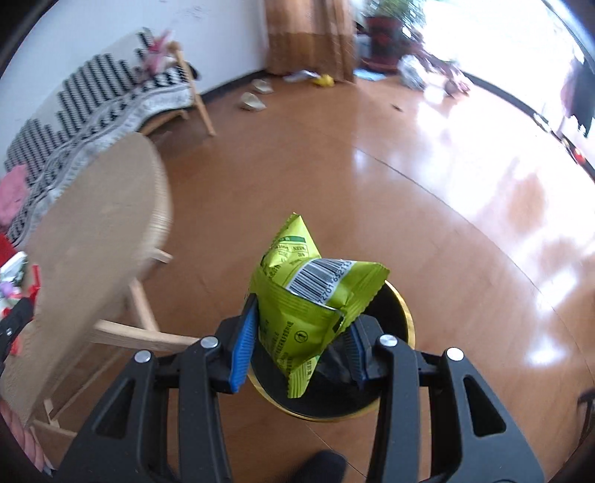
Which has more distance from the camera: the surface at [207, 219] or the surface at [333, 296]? the surface at [207, 219]
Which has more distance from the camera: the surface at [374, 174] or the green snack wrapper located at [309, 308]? the surface at [374, 174]
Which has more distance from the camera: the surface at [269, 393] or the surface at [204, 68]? the surface at [204, 68]
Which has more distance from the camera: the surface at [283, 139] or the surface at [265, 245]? the surface at [283, 139]
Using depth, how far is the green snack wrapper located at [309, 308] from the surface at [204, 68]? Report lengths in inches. 83 inches
